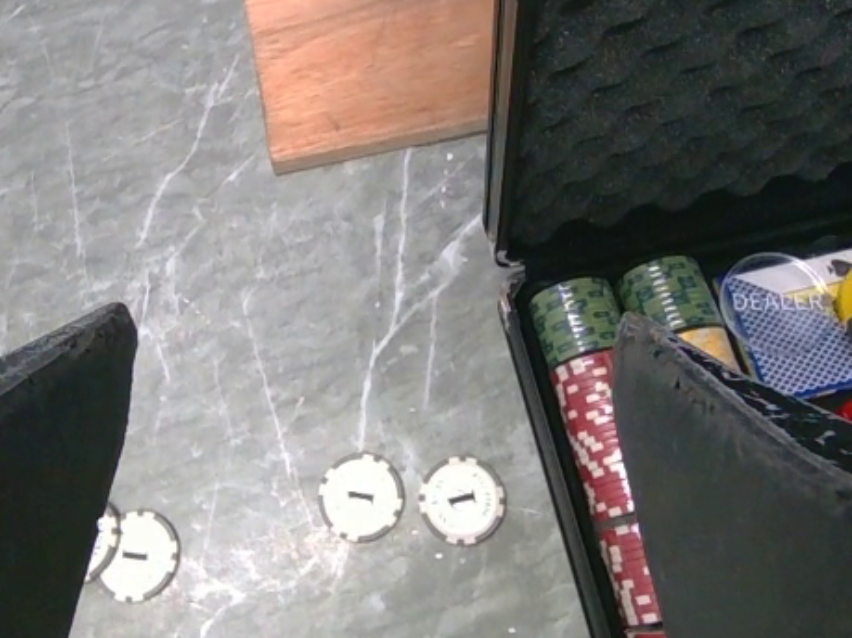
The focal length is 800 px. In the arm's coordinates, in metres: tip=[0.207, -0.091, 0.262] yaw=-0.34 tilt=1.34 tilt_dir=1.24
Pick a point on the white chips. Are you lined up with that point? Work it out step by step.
White chips: pixel (366, 496)
Going straight down, the gripper lands at: (407, 503)
Error right in the image ≈ -0.019 m
Error up in the image ≈ 0.003 m
Image right, in the arm's axes = (cos(yaw), sin(yaw)) = (cos(-0.34), sin(-0.34)) = (0.943, -0.333)
Image up, in the arm's axes = (-sin(yaw), cos(yaw)) = (0.333, 0.943)
Move = error right × image right + error up × image up = -0.019 × (0.943, -0.333) + 0.003 × (0.333, 0.943) = (-0.017, 0.009) m
Goal = tip + move = (0.207, -0.091) + (-0.017, 0.009) = (0.190, -0.082) m
Distance to move = √((-0.017)² + 0.009²) = 0.019 m
Lined up (within 0.02 m)? 0.019 < 0.02, so yes
